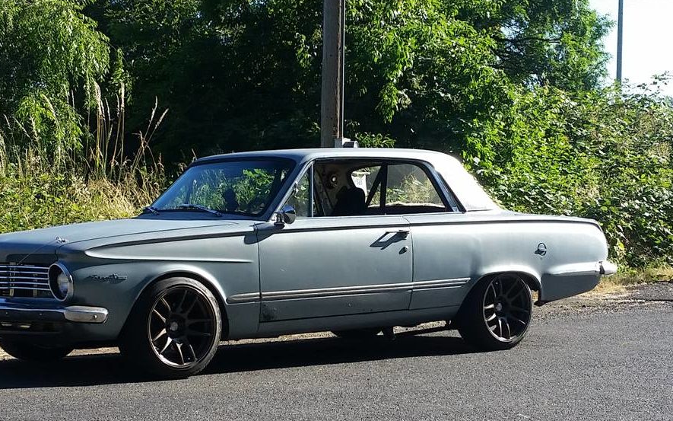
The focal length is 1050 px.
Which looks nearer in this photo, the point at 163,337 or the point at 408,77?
the point at 163,337

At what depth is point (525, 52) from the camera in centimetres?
3894

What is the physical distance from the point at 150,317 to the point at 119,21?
65.3 ft

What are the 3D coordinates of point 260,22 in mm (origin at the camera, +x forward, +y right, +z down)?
(20143, -1462, -3610)

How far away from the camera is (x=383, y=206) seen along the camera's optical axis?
326 inches

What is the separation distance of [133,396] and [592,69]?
125 feet

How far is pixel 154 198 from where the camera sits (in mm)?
12834

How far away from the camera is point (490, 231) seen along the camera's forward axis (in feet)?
27.5

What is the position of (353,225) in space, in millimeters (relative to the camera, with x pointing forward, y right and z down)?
(7721, 129, 112)

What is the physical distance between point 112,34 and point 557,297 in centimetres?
1618

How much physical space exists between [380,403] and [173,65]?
15.6 meters

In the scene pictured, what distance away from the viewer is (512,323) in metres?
8.53

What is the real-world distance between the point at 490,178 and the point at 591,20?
26.3m

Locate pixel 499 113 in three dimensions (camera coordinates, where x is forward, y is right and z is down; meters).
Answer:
(19.31, 2.99, -1.77)

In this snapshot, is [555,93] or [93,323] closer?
[93,323]

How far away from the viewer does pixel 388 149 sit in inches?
334

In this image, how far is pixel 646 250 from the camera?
53.6ft

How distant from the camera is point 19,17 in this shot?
18947 millimetres

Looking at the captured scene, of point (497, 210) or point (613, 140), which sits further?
point (613, 140)

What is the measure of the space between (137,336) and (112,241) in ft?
2.05

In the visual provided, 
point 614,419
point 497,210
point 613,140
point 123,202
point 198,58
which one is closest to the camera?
point 614,419

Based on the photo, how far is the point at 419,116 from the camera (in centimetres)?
1920

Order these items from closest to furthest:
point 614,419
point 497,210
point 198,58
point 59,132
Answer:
point 614,419 < point 497,210 < point 59,132 < point 198,58
